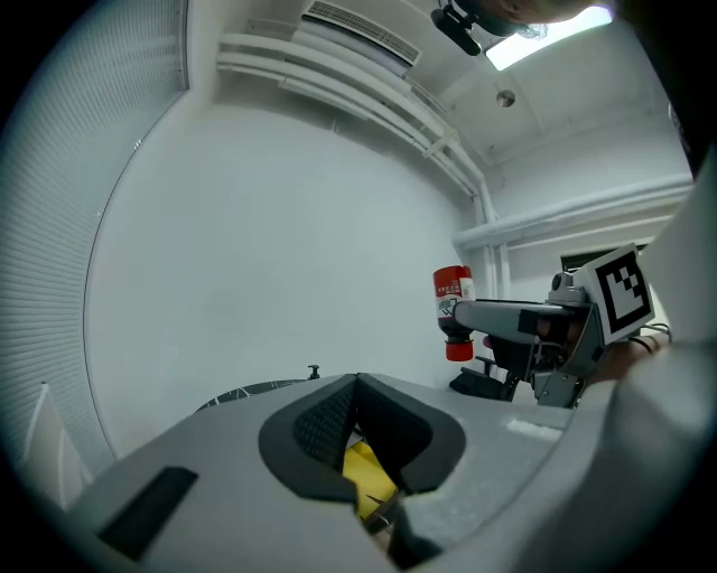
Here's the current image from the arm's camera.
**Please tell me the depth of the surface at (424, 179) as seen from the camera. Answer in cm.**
176.3

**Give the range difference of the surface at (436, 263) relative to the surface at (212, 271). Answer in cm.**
93.2

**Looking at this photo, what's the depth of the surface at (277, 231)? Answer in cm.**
92.2

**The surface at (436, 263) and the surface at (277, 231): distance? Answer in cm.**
148.6

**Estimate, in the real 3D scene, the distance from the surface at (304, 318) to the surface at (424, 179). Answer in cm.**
201.9

